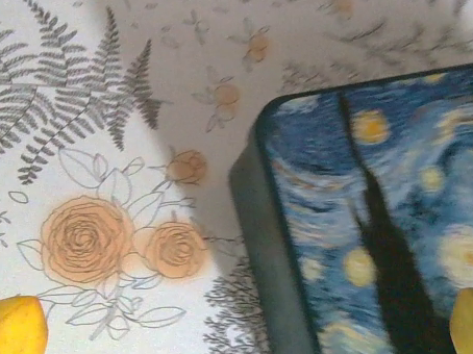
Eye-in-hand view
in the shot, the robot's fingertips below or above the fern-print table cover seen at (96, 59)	Below.
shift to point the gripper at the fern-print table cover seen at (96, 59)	Left: 76mm and up: 30mm.
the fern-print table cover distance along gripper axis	140mm.
